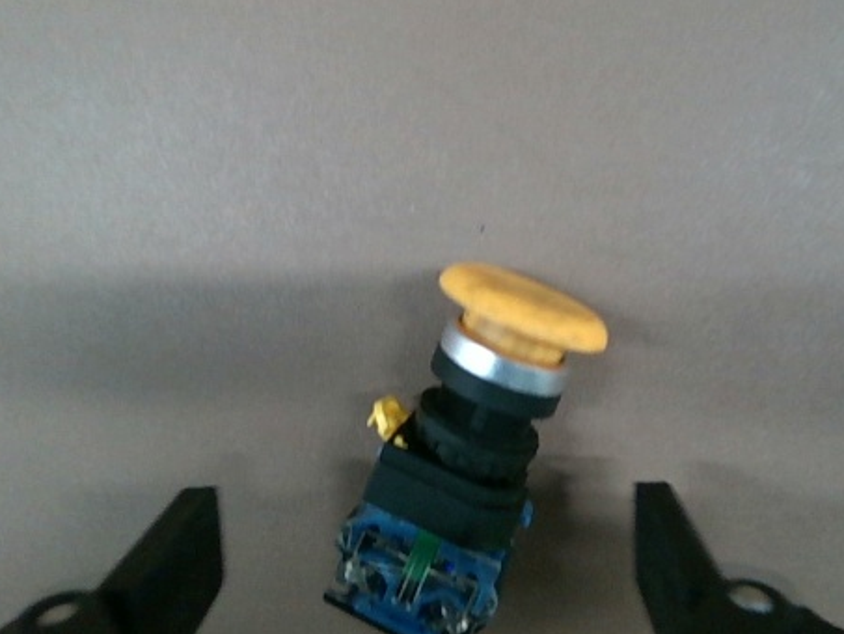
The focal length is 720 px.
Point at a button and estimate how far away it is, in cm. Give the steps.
Location: (476, 439)
Opposite edges: (384, 628), (530, 277)
Apparent size = sqrt((530 - 384)^2 + (628 - 277)^2) = 380 px
True size ≈ 8.2 cm
Distance = focal length * true size / apparent size = 720 * 8.2 / 380 = 15.5 cm
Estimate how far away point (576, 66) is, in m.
0.176
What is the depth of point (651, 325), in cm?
17.2
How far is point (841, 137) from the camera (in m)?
0.167
